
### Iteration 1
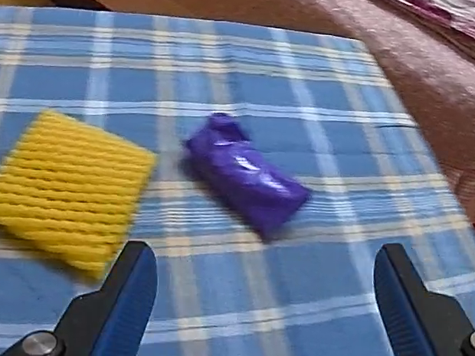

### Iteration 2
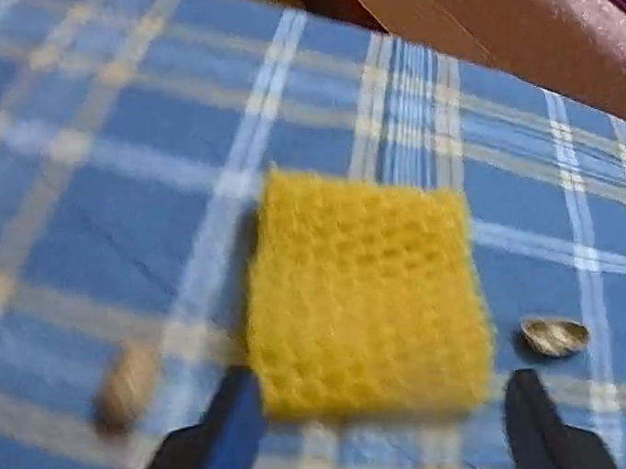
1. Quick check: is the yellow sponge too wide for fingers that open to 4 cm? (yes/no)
yes
